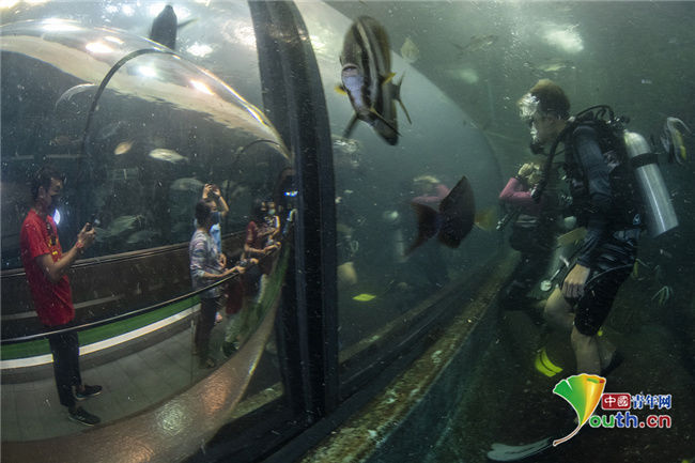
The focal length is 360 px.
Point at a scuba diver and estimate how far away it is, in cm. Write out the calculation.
Location: (597, 210)
Opposite edges: (588, 111), (607, 372)
Size in the image = √((607 − 588)² + (372 − 111)²) = 262 px
Actual size ≈ 124.2 cm
Depth = focal length × actual size / size in the image = 360 × 124.2 / 262 = 170.7 cm
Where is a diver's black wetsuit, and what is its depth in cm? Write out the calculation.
Location: (601, 222)
Opposite edges: (592, 128), (595, 334)
Size in the image = √((595 − 592)² + (334 − 128)²) = 206 px
Actual size ≈ 96.1 cm
Depth = focal length × actual size / size in the image = 360 × 96.1 / 206 = 167.9 cm
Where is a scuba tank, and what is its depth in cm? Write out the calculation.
Location: (633, 159)
Opposite edges: (577, 113), (677, 226)
Size in the image = √((677 − 577)² + (226 − 113)²) = 151 px
Actual size ≈ 71.1 cm
Depth = focal length × actual size / size in the image = 360 × 71.1 / 151 = 169.5 cm
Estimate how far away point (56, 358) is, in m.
1.414
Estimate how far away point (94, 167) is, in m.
1.373
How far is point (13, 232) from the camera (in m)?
1.340
